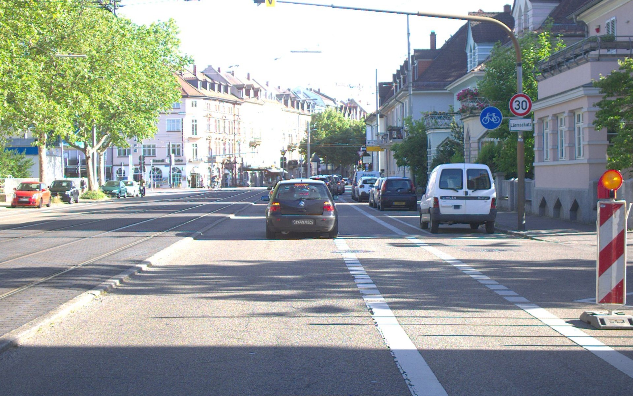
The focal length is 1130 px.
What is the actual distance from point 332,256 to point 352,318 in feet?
27.9

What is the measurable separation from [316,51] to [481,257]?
129ft

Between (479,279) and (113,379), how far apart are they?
884 centimetres

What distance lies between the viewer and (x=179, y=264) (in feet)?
62.0

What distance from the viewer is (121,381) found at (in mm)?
8378

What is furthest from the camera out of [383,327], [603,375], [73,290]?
[73,290]

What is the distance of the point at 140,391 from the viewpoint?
7975 mm

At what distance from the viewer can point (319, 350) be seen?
994 cm

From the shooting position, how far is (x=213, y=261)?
1968cm

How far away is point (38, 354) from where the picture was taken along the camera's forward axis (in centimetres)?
954

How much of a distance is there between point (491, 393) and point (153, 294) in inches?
274

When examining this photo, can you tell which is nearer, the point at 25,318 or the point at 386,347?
the point at 386,347

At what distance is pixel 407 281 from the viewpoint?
52.0 feet

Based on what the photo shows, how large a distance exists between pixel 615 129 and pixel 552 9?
21488 mm

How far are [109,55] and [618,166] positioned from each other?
149 ft

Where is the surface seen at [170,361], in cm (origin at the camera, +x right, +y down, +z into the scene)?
(-118, 137, 927)

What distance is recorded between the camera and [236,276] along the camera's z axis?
55.0ft

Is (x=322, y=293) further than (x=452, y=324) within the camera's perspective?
Yes

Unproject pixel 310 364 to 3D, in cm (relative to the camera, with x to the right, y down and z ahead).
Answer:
(-4, 136, 904)

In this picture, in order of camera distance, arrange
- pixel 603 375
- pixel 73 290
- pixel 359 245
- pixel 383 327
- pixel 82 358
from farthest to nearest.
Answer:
pixel 359 245 > pixel 73 290 > pixel 383 327 > pixel 82 358 > pixel 603 375

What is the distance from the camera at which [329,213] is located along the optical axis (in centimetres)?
2585

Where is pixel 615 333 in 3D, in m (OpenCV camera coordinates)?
(2.93, 1.35, 11.01)
